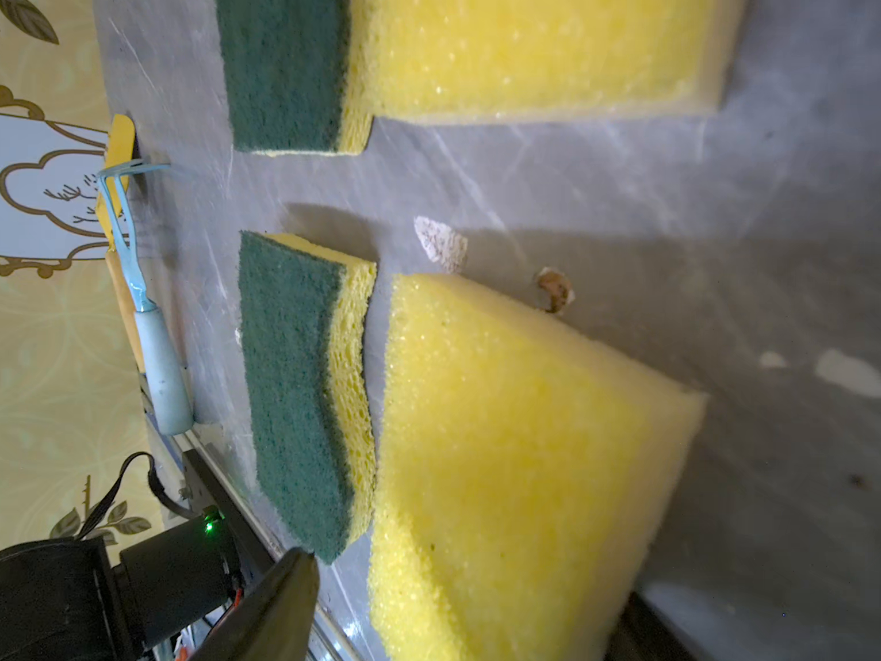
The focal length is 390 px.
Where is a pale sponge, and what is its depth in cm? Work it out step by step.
Pixel: (463, 61)
Edge pixels: (364, 61), (729, 61)
Apparent size = 729 - 364 = 365 px
Real size ≈ 7.1 cm
Distance from the camera = focal length * real size / apparent size = 390 * 7.1 / 365 = 7.6 cm
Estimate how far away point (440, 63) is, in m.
0.076
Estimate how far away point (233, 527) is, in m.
0.259
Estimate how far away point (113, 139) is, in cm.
32.0
